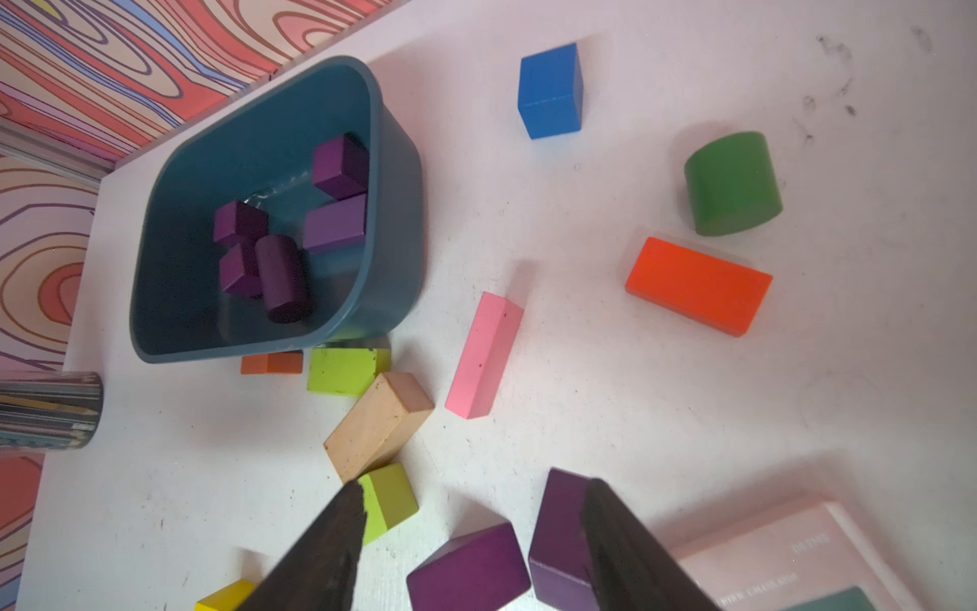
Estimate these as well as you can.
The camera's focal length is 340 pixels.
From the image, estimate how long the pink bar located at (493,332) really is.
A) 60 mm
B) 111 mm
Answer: A
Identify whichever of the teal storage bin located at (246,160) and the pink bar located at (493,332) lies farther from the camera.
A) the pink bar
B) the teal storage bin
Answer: B
